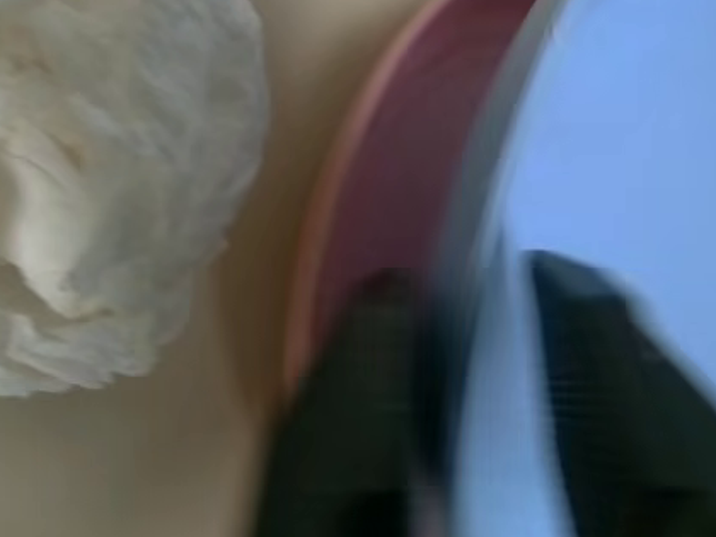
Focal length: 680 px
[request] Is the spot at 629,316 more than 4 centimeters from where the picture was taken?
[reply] yes
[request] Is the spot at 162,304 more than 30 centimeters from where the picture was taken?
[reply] no
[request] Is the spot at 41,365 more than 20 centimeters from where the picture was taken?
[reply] no
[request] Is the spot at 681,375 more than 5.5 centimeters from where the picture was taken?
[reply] yes
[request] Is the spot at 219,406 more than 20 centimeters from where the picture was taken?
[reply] no
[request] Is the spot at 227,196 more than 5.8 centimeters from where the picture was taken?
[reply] yes
